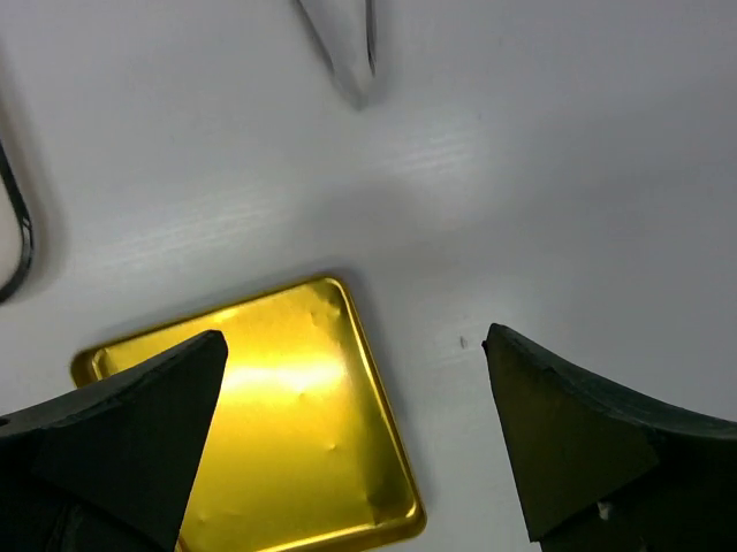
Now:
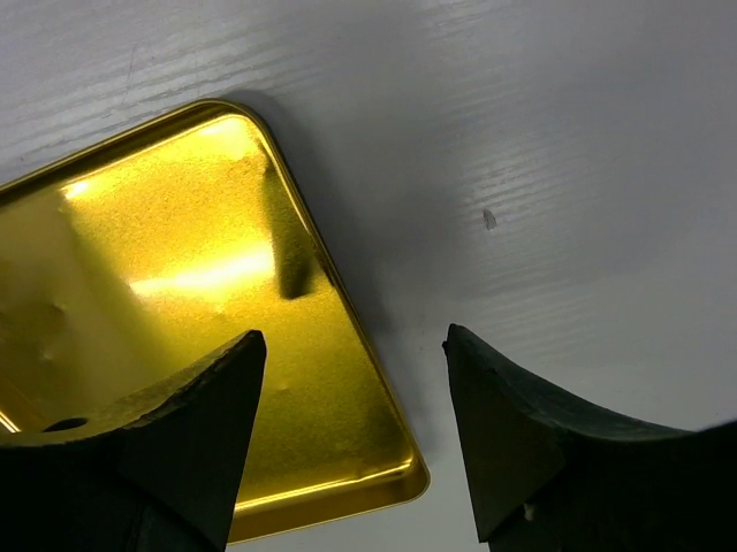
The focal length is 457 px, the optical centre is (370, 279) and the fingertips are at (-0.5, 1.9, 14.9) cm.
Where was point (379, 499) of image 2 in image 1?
[390, 538]
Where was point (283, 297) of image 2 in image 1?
[341, 388]
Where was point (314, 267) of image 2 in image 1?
[362, 368]
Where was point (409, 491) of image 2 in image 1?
[412, 531]
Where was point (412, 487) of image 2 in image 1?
[414, 528]
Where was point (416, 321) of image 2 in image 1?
[422, 407]
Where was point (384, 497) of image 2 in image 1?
[393, 536]
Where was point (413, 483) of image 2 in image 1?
[415, 526]
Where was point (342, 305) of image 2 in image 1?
[377, 392]
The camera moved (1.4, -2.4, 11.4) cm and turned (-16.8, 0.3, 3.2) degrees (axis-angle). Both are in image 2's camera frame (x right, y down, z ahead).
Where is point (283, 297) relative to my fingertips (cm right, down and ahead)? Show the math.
In image 1: (341, 388)
Lens distortion: small
With the camera's turn undone = (341, 388) rotated by (16.8, -0.3, -3.2) degrees = (342, 254)
Disparity in x = 342 - 283 = 59 px
Pixels from centre = 342 - 370 = -28 px
Depth = (focal length × move right - pixels from centre × move ahead) / disparity = (457 × 1.4 - (-28) × 11.4) / 59 = (639.8 - (-319.2)) / 59 = 959 / 59 = 16.3 cm
Right of the camera = (x - centre x) × depth / focal length = (283 - 370) × 16.3 / 457 = -3.1 cm
Down from the camera = (y - centre y) × depth / focal length = (297 - 279) × 16.3 / 457 = 0.6 cm
From the fingertips = (right, down, depth) - fingertips = (-3.1, 0.6, 16.3) - (-0.5, 1.9, 14.9) = (-2.6, -1.3, 1.4) cm
Between the fingers? no
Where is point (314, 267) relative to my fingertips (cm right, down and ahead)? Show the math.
In image 1: (362, 368)
Lens distortion: small
With the camera's turn undone = (362, 368) rotated by (16.8, -0.3, -3.2) degrees = (361, 233)
Disparity in x = 361 - 314 = 47 px
Pixels from centre = 361 - 370 = -9 px
Depth = (focal length × move right - pixels from centre × move ahead) / disparity = (457 × 1.4 - (-9) × 11.4) / 47 = (639.8 - (-102.6)) / 47 = 742.4 / 47 = 15.8 cm
Right of the camera = (x - centre x) × depth / focal length = (314 - 370) × 15.8 / 457 = -1.9 cm
Down from the camera = (y - centre y) × depth / focal length = (267 - 279) × 15.8 / 457 = -0.4 cm
From the fingertips = (right, down, depth) - fingertips = (-1.9, -0.4, 15.8) - (-0.5, 1.9, 14.9) = (-1.4, -2.3, 0.9) cm
Between the fingers? no
